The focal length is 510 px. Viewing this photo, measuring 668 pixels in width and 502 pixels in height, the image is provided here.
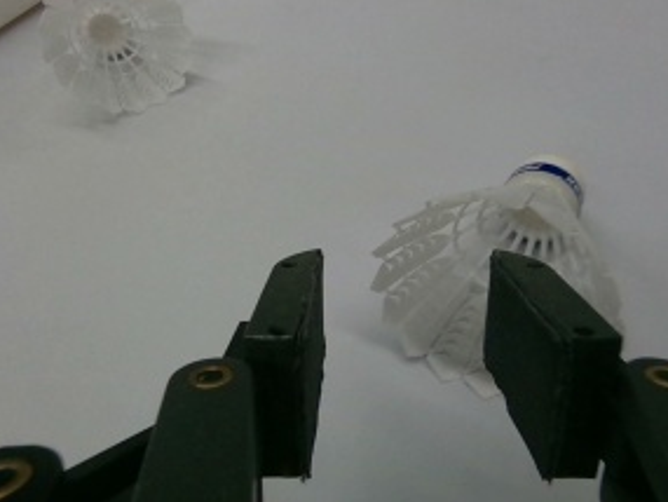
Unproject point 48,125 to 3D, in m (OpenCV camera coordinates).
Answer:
(-0.142, -0.063, 0.263)

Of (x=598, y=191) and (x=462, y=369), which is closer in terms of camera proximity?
(x=462, y=369)

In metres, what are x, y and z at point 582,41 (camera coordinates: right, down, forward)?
(0.120, -0.101, 0.239)

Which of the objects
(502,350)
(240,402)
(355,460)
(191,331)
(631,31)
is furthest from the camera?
(631,31)

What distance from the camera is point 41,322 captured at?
0.610 feet

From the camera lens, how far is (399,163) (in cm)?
20.7

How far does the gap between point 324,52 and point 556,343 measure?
0.231 metres

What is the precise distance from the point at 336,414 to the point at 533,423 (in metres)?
0.077

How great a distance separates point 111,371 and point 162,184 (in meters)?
0.087

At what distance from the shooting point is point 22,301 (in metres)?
0.194

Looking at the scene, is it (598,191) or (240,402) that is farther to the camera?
(598,191)

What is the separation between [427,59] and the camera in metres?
0.249

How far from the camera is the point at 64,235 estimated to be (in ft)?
0.695

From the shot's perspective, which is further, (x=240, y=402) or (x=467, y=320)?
(x=467, y=320)

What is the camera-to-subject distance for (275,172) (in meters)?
0.215

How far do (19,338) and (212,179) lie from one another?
9.2 centimetres

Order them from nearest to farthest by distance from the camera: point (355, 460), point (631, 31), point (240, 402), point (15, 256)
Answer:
point (240, 402), point (355, 460), point (15, 256), point (631, 31)

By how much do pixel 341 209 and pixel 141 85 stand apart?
13.2 cm

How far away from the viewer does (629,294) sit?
0.154 m

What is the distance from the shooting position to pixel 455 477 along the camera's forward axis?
0.130 m

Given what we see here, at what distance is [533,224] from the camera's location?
0.459ft

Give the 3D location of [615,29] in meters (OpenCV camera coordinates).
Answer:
(0.137, -0.108, 0.241)

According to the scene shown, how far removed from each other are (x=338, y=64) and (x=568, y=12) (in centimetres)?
12.1
